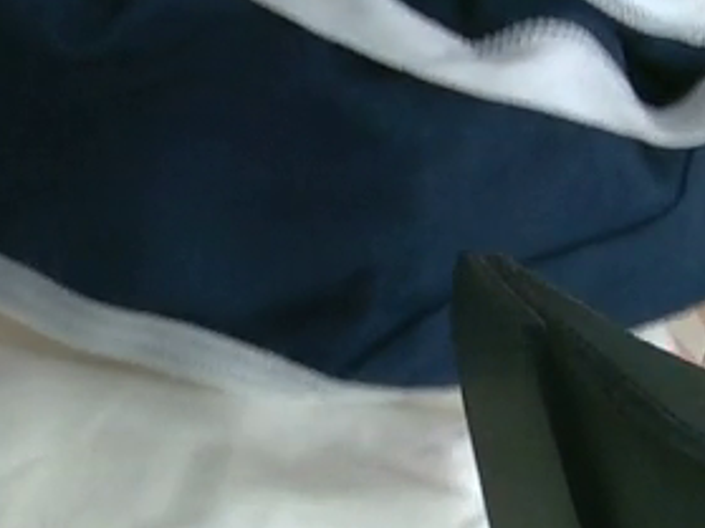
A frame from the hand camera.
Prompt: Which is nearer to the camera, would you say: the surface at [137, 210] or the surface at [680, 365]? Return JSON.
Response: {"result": "surface at [680, 365]"}

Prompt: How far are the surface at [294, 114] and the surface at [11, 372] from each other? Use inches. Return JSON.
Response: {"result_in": 2.7}

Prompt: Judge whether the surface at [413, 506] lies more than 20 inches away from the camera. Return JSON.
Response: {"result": false}

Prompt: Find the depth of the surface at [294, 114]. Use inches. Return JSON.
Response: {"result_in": 6.6}

